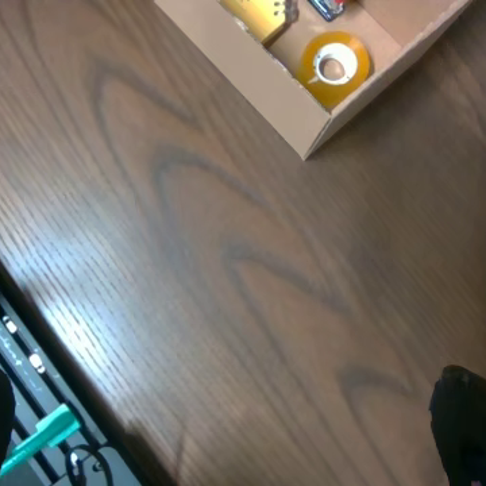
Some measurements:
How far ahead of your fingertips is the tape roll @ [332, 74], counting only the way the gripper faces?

Roughly 0.318 m ahead of the tips.

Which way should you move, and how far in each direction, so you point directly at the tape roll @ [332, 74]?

Move the gripper 0.095 m to the right and 0.046 m up.

